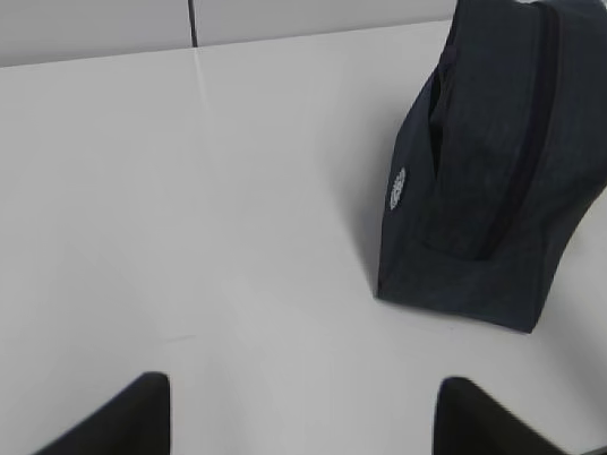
- From fingertips to the small round white emblem at (399, 190), what's the distance? Reply in plain English.
- That's about 30.7 centimeters.
